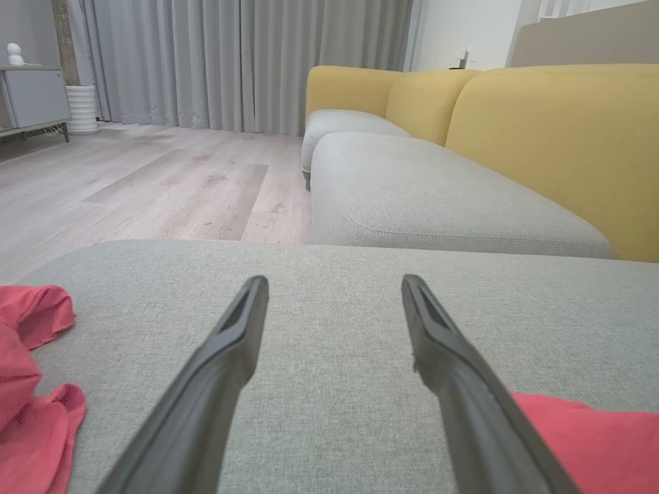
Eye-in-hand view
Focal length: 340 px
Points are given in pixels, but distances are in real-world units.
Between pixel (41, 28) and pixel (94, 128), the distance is 76 centimetres.
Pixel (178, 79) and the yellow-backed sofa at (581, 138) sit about 353 centimetres from each other.
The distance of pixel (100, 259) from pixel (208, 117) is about 353 centimetres.
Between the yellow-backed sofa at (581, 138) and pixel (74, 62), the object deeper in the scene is pixel (74, 62).
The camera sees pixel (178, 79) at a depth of 330 centimetres.
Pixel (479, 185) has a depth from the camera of 79 centimetres.
